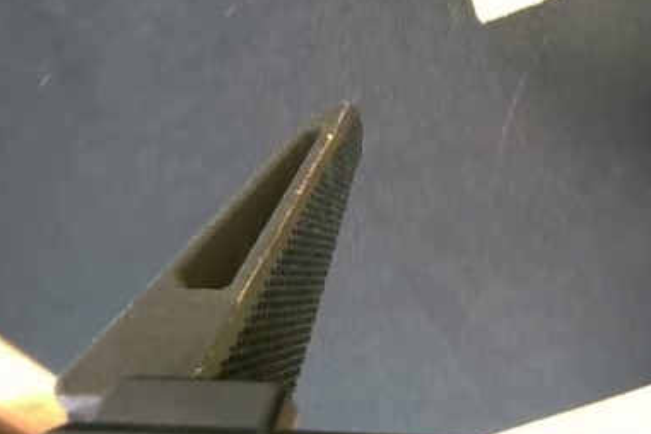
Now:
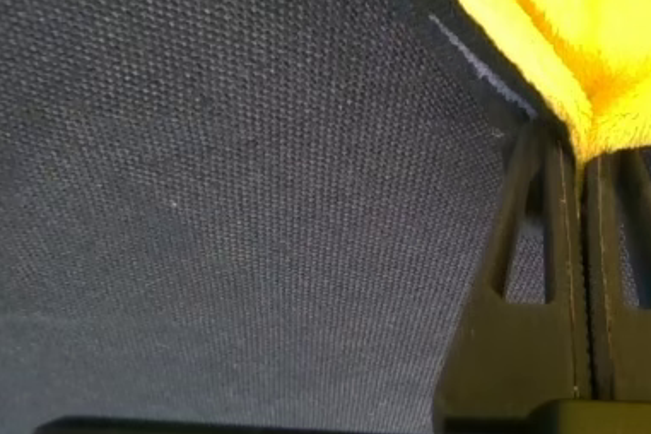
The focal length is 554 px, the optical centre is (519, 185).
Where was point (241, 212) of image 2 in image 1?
[277, 25]
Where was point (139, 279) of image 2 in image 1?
[193, 88]
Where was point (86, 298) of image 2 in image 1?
[150, 106]
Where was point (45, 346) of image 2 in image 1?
[108, 157]
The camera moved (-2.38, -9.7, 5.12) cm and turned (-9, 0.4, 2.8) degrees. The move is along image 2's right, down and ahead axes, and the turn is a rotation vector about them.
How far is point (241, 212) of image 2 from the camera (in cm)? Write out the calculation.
Same point in image 1: (277, 25)
Lens distortion: small
Without the rotation = (277, 25) rotated by (9, -0.4, -2.8) degrees = (248, -62)
Disparity in y = -62 − 212 = -274 px
Pixels from centre = -62 − 185 = -247 px
Depth = (focal length × move down − pixels from centre × move ahead) ÷ disparity = (554 × (-9.7) − (-247) × 5.12) ÷ (-274) = (-5373.8 − (-1264.64)) ÷ (-274) = -4109.16 ÷ (-274) = 15.0 cm
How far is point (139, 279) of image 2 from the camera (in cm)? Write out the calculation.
Same point in image 1: (193, 88)
Lens distortion: small
Without the rotation = (193, 88) rotated by (9, -0.4, -2.8) degrees = (168, 12)
Disparity in y = 12 − 279 = -267 px
Pixels from centre = 12 − 185 = -173 px
Depth = (focal length × move down − pixels from centre × move ahead) ÷ disparity = (554 × (-9.7) − (-173) × 5.12) ÷ (-267) = (-5373.8 − (-885.76)) ÷ (-267) = -4488.04 ÷ (-267) = 16.8 cm
